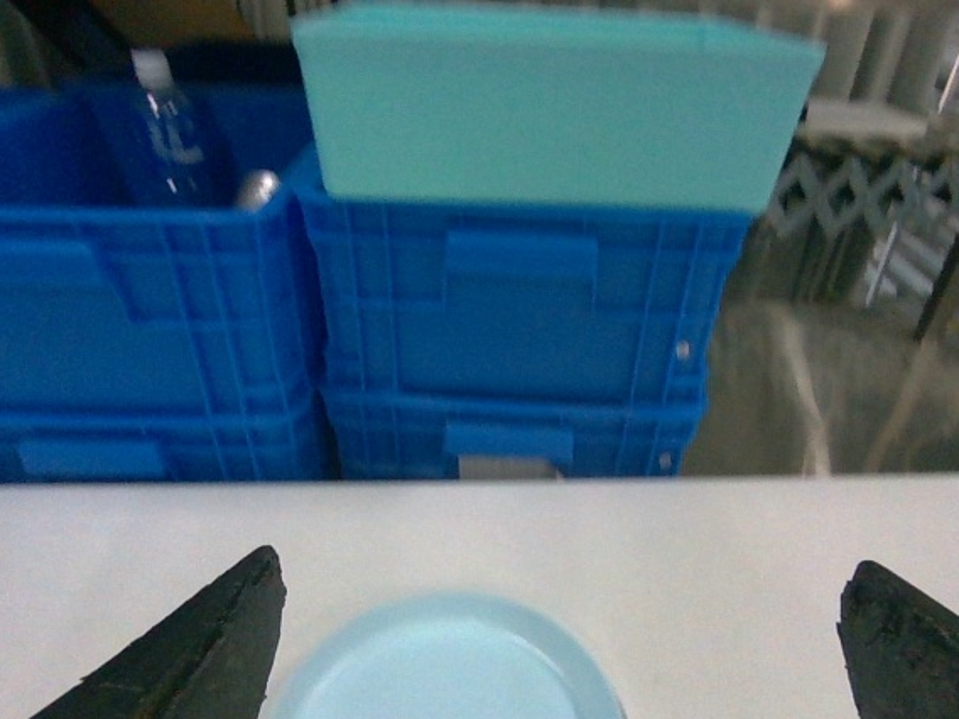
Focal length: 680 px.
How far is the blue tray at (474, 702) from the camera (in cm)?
37.3
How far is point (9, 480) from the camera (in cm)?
53.5
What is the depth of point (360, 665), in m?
0.395
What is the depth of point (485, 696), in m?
0.382
